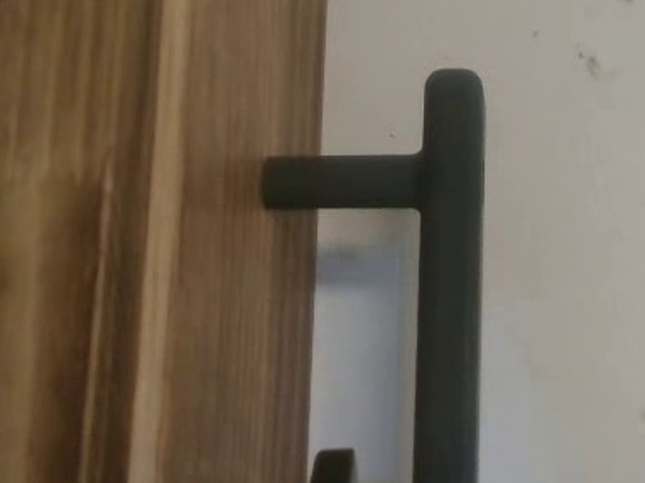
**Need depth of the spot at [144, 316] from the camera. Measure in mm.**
approximately 196 mm

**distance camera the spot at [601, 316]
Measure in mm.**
approximately 298 mm

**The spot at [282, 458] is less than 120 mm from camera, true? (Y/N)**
N

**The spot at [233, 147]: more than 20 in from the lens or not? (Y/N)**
N

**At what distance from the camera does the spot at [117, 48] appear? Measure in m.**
approximately 0.201 m

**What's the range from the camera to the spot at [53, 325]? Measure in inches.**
approximately 7.4 in

